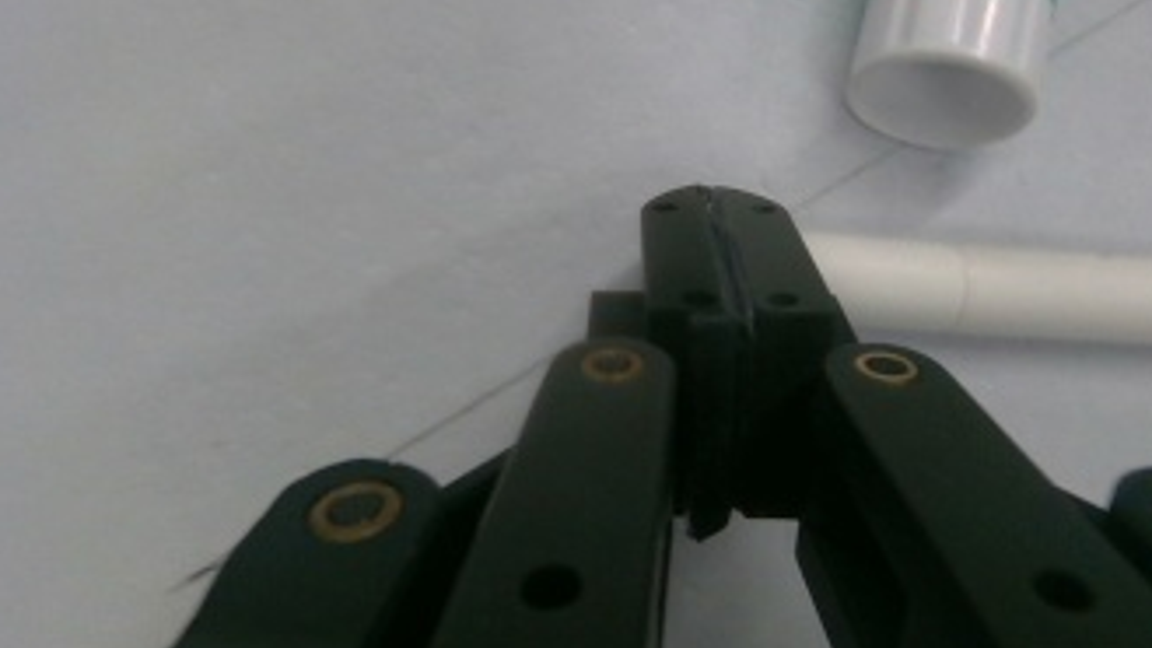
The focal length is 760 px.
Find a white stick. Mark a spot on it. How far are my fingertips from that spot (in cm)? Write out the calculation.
Where the fingertips would meet: at (688, 293), depth ≈ 10.8 cm
White stick: at (1122, 292), depth ≈ 10.7 cm
Forward = object depth − fingertip depth = 10.7 − 10.8 = -0.1 cm
Right of the fingertips ≈ 6.1 cm
Down from the fingertips ≈ 0.0 cm
Straight-line distance = √(forward² + right² + down²) = √((-0.1)² + 6.1² + 0.0²) = 6.1 cm
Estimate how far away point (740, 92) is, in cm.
11.4
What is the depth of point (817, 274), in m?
0.084
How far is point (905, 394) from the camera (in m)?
0.072
